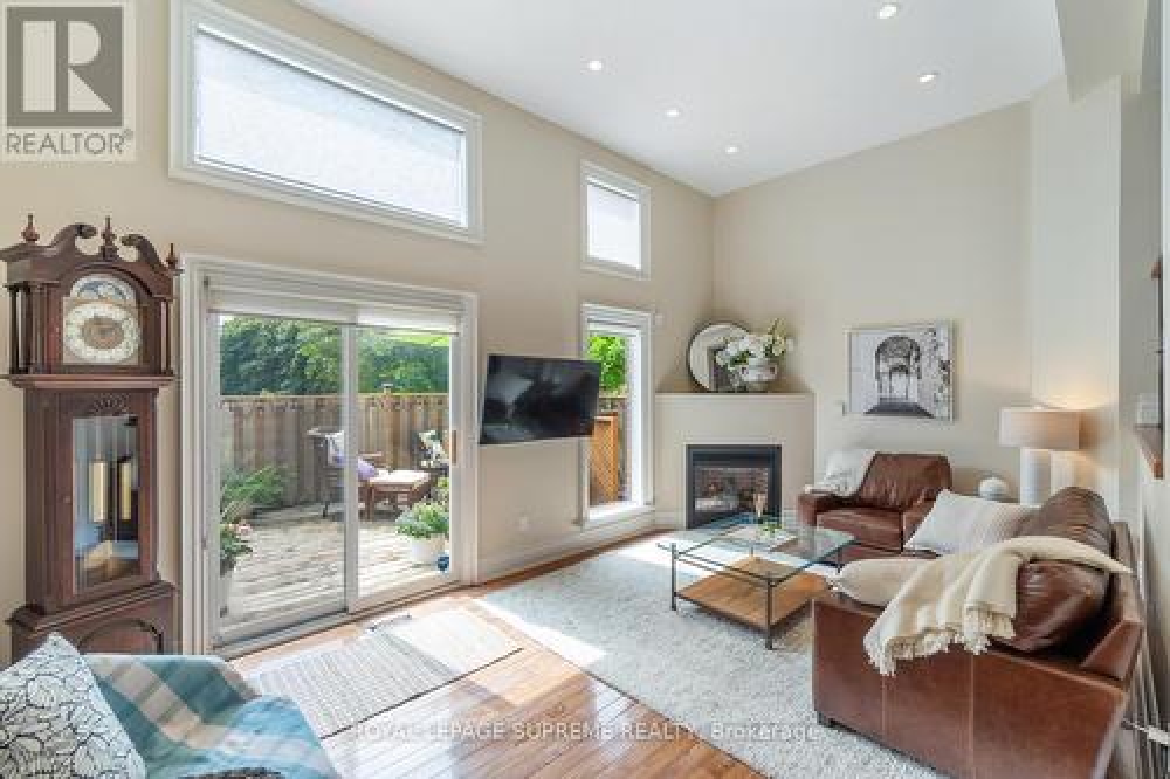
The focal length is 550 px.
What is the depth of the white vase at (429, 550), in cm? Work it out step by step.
Endpoints: (409, 549), (446, 549)
Real size ≈ 26.2 cm
Size in the image = 446 − 409 = 37 px
Distance from the camera = focal length × real size / size in the image = 550 × 26.2 / 37 = 389.5 cm
